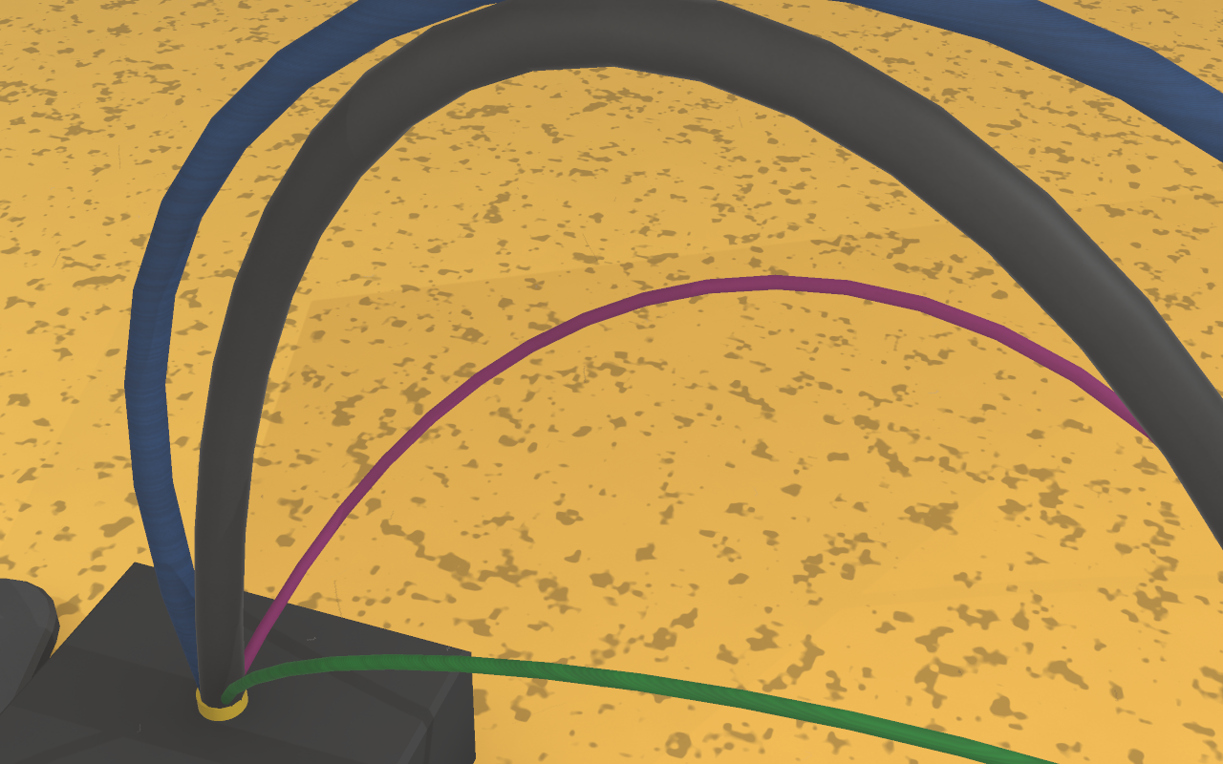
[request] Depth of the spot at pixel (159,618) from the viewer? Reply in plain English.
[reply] The depth is 472 mm.
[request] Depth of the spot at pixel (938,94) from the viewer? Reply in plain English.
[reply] The depth is 937 mm.
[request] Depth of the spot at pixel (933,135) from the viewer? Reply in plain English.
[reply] The depth is 231 mm.
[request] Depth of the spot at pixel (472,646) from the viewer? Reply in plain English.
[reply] The depth is 540 mm.
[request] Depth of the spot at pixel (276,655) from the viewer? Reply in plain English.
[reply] The depth is 460 mm.
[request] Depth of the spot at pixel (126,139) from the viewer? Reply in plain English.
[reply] The depth is 859 mm.
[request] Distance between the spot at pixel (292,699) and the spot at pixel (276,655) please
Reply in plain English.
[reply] Around 20 mm, point to point.
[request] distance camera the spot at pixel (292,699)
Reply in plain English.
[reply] I'd estimate 446 mm.
